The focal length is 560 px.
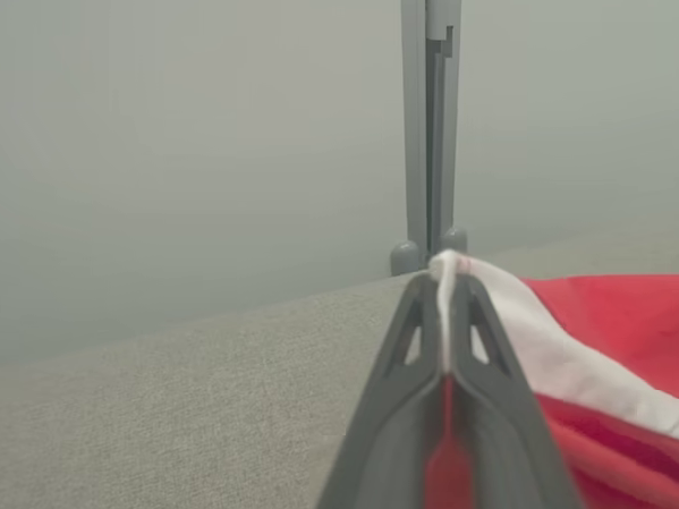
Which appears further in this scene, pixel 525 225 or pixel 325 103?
pixel 525 225

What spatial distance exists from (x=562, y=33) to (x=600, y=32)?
5.8 cm

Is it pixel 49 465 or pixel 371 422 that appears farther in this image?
pixel 49 465

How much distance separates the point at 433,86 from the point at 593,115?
24.5 cm

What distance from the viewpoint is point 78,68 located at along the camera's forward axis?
53.3 cm

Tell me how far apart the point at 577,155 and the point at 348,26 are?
0.373 meters

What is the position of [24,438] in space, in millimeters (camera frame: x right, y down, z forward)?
(-153, 91, 315)

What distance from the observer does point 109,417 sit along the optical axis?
1.049ft

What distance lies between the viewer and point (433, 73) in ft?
2.082

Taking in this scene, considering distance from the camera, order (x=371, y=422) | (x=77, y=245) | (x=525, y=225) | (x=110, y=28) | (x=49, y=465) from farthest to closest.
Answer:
1. (x=525, y=225)
2. (x=77, y=245)
3. (x=110, y=28)
4. (x=49, y=465)
5. (x=371, y=422)

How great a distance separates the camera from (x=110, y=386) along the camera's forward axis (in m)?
0.349

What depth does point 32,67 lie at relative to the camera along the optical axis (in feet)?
1.717

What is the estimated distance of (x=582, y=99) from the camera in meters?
0.692

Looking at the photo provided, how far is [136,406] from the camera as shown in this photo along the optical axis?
327 millimetres

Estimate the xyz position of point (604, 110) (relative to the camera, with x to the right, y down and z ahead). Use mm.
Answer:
(364, -198, 709)

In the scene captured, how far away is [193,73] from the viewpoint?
56.0cm

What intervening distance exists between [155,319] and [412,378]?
61.9cm

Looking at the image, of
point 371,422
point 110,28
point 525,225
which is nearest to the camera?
point 371,422

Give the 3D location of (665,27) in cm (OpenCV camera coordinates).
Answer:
(43.8, -30.7, 66.7)

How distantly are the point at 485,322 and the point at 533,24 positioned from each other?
25.50 inches

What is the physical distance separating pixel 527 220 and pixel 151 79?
1.655 feet

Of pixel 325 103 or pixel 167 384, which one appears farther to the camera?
pixel 325 103

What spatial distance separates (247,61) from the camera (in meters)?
0.568
